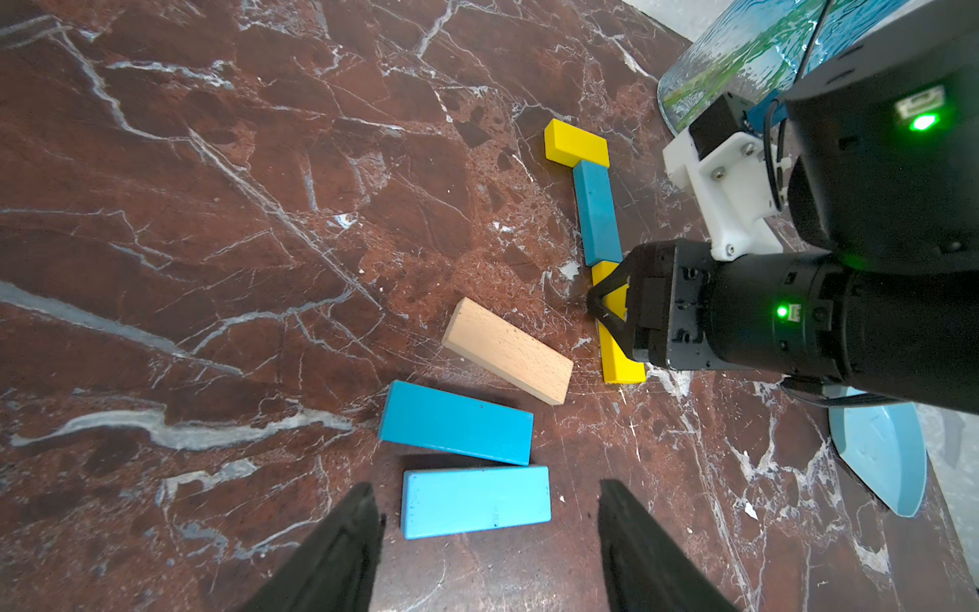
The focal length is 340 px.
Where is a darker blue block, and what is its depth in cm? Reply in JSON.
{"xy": [456, 423], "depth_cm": 19.6}
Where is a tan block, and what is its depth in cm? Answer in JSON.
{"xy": [509, 350], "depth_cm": 22.3}
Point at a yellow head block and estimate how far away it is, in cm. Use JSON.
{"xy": [576, 141], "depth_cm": 30.6}
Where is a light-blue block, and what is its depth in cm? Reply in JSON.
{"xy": [475, 502], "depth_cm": 18.9}
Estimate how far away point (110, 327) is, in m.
0.16
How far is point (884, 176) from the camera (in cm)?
9.6
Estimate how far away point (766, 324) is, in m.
0.16
